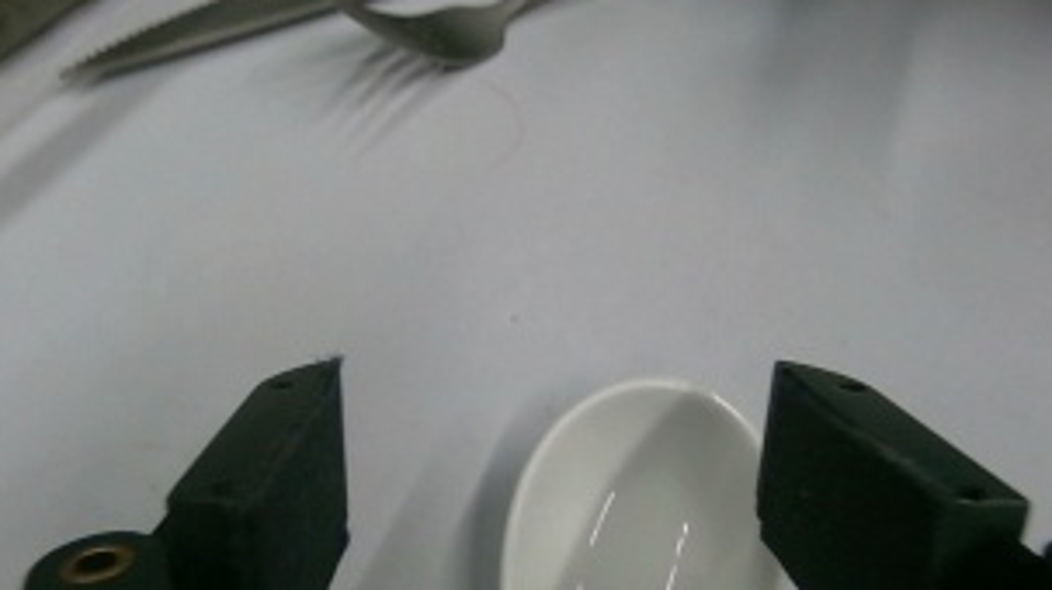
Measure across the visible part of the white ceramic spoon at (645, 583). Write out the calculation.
Actual span: about 4.8 cm
Edge pixels: (501, 583), (775, 583)
Span in pixels = 775 - 501 = 274 px
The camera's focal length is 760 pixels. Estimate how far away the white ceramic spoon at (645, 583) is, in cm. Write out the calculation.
Depth = focal length * actual span / span in pixels = 760 * 4.8 / 274 = 13.3 cm
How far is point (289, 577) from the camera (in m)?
0.07
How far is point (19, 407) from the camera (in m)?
0.13
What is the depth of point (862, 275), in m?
0.17
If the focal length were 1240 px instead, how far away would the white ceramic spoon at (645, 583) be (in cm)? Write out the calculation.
Depth = focal length * actual span / span in pixels = 1240 * 4.8 / 274 = 21.7 cm
